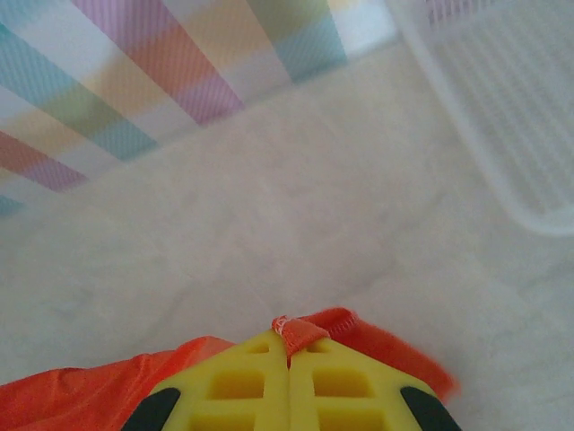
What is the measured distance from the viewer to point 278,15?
1.467ft

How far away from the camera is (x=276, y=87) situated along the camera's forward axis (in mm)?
548

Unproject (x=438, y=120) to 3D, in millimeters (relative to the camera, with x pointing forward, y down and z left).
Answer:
(423, -116, -188)

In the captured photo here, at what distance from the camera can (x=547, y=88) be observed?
37.6cm

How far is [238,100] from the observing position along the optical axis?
0.56m

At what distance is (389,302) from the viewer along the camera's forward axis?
374 mm

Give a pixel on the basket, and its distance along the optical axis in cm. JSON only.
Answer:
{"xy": [502, 117], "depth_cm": 38.4}

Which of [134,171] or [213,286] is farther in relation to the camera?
[134,171]

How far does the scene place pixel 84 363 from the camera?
1.693 feet

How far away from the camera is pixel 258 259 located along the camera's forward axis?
0.46 m

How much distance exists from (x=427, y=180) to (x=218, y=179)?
0.30 metres

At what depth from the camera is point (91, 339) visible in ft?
1.73

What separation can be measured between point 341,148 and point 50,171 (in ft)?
1.77

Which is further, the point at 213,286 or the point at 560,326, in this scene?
the point at 213,286

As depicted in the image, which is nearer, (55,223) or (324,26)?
(324,26)

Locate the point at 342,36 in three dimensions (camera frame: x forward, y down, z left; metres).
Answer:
(0.486, -0.250, -0.082)

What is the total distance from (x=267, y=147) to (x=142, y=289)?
280 mm

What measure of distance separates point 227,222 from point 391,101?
274mm
